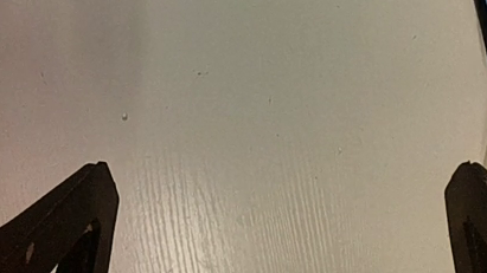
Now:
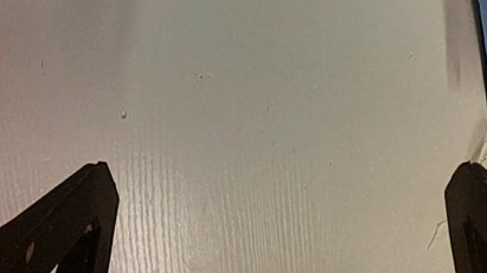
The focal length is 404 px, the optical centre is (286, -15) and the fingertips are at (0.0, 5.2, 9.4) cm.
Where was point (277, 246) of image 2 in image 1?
[292, 239]
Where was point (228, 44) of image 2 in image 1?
[225, 39]
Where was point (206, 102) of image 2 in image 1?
[207, 98]
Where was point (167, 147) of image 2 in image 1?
[171, 145]
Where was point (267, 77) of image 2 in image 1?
[267, 69]
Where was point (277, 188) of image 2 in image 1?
[287, 180]
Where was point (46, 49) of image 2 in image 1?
[48, 58]
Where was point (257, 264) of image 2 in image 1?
[273, 258]
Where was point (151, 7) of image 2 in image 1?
[149, 10]
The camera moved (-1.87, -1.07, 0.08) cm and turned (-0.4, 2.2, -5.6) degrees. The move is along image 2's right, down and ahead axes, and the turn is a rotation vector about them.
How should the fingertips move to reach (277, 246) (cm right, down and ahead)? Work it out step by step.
Same point in image 1: (292, 239)
Lens distortion: too large to triangulate
Depth by eye: about 27.3 cm
Right of the camera: about -0.7 cm
Down from the camera: about 20.6 cm
Offset = (right, down, depth) - fingertips = (-0.7, 20.6, 27.3) - (0.0, 5.2, 9.4) = (-0.7, 15.4, 17.9) cm
Between the fingers? no
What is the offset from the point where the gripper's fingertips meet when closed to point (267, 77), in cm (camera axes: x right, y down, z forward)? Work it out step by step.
Same point in image 1: (267, 69)
Lens distortion: small
Corrected for the turn = (267, 69) rotated by (0.4, -2.2, 5.6) degrees = (243, 63)
Shift in x = 243 - 267 = -24 px
Pixels from centre = 243 - 286 = -43 px
Depth = (focal length * move right - pixels from centre * move ahead) / shift = (404 * (-1.87) - (-43) * 0.08) / (-24) = (-755.48 - (-3.44)) / (-24) = -752.04 / (-24) = 31.3 cm
Right of the camera: about -1.5 cm
Down from the camera: about 7.3 cm
Offset = (right, down, depth) - fingertips = (-1.5, 7.3, 31.3) - (0.0, 5.2, 9.4) = (-1.5, 2.1, 21.9) cm
Between the fingers? no
